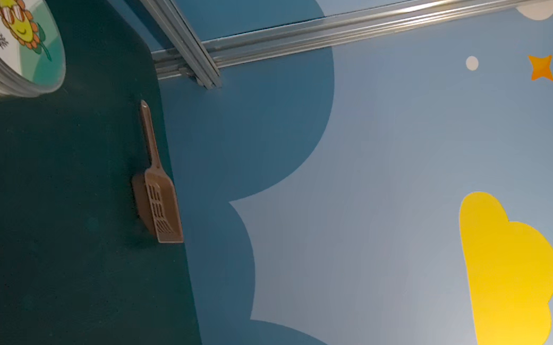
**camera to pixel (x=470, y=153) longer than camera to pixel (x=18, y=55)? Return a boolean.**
True

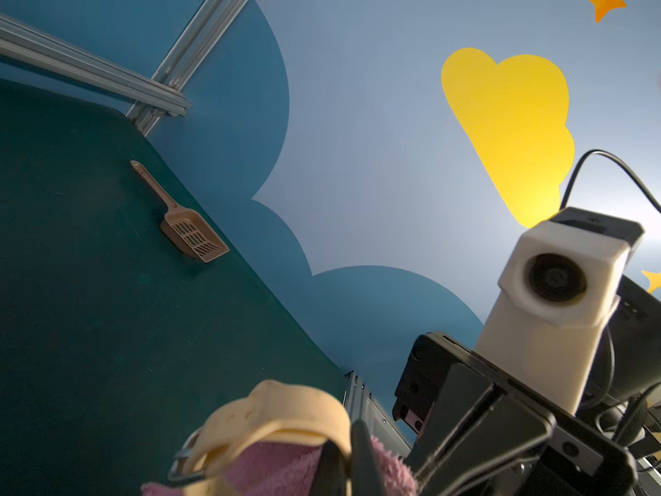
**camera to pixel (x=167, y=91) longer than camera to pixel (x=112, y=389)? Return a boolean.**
True

